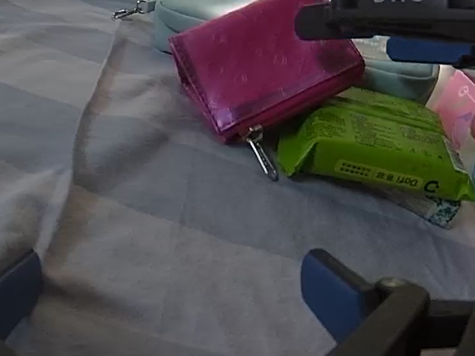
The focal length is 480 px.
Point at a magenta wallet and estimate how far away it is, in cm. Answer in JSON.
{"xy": [264, 60], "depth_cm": 26.4}
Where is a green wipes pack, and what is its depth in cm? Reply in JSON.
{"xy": [367, 142], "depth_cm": 25.1}
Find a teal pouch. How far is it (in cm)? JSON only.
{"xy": [199, 1], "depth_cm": 34.9}
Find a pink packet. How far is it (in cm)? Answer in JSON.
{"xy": [461, 104], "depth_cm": 37.7}
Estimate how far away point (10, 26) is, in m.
0.31
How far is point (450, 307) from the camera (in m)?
0.09
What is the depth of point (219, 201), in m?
0.22
